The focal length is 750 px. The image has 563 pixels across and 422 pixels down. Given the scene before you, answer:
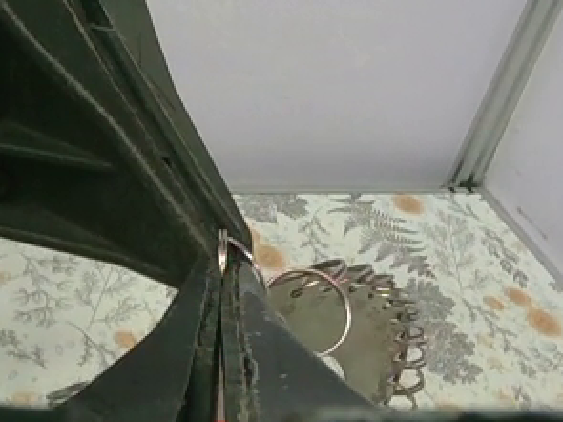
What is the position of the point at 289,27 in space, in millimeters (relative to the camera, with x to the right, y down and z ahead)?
(8, -204, 827)

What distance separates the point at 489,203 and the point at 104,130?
88.7cm

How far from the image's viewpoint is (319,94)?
35.34 inches

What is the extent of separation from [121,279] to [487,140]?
55.3cm

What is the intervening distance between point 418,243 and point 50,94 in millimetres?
736

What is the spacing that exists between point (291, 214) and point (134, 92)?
0.69 metres

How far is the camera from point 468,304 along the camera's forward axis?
0.80m

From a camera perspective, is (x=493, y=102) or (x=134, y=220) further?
(x=493, y=102)

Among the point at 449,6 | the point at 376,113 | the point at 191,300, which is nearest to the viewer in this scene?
the point at 191,300

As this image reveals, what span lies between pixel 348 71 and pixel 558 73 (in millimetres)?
255

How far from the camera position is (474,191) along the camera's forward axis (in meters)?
1.04

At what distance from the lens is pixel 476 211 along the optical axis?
96.5cm

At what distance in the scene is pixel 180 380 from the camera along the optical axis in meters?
0.09

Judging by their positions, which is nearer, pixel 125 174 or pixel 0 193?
pixel 125 174

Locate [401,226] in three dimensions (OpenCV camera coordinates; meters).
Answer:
(0.140, 0.017, 0.892)

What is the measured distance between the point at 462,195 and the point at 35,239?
0.85 m

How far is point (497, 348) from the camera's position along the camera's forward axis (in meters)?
0.76

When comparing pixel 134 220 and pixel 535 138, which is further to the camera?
pixel 535 138

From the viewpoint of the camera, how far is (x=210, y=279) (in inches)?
5.22

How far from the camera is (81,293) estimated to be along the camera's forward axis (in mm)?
672

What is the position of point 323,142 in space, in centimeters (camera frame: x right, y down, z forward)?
(5.2, -8.7, 94.7)

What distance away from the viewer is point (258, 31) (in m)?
0.82

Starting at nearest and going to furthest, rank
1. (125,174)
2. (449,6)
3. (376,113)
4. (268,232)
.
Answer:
1. (125,174)
2. (268,232)
3. (449,6)
4. (376,113)
